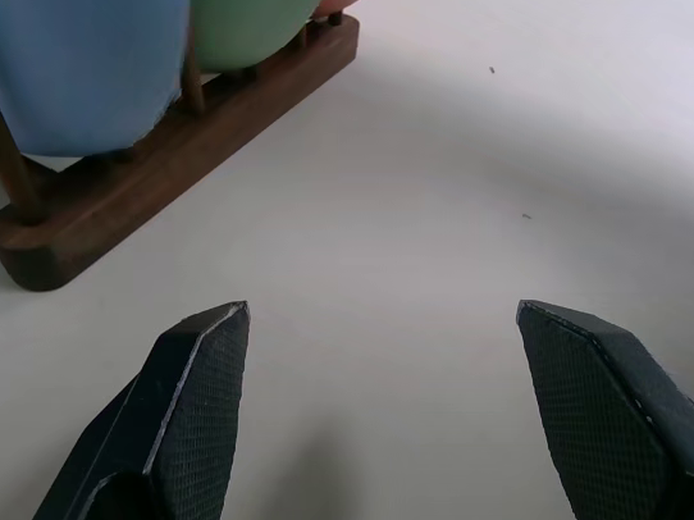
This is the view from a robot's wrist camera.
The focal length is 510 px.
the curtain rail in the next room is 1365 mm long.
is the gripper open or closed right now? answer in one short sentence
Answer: the gripper is open.
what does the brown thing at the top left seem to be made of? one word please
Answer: wood
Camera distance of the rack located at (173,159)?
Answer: 186 millimetres
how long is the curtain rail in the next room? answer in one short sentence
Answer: the curtain rail is 1365 mm long.
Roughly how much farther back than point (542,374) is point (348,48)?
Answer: 179 millimetres
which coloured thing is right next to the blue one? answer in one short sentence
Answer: the green one is right next to the blue one.
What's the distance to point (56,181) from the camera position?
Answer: 165 millimetres
